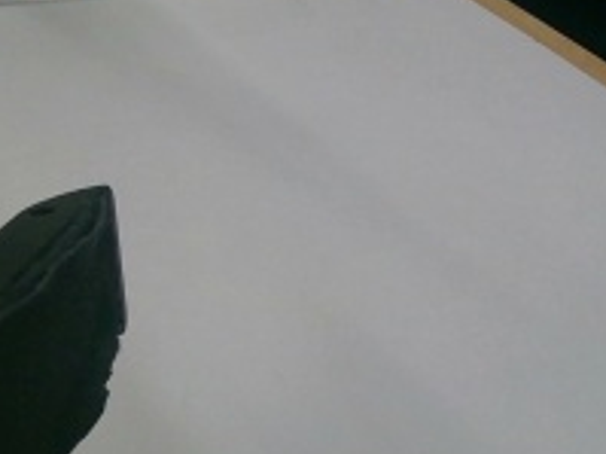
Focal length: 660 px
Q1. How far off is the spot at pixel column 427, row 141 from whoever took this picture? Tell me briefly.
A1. The camera is 317 millimeters from the spot at pixel column 427, row 141.

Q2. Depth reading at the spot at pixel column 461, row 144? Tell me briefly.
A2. It's 324 millimeters away.

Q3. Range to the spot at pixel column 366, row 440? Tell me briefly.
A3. The camera is 194 millimeters from the spot at pixel column 366, row 440.

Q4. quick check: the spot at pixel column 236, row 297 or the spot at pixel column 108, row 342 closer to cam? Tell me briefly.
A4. Pretty sure it's the spot at pixel column 108, row 342.

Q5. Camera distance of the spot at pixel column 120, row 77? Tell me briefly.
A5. Roughly 286 millimeters.

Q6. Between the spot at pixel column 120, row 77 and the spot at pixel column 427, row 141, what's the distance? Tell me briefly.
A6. About 144 millimeters, straight-line.

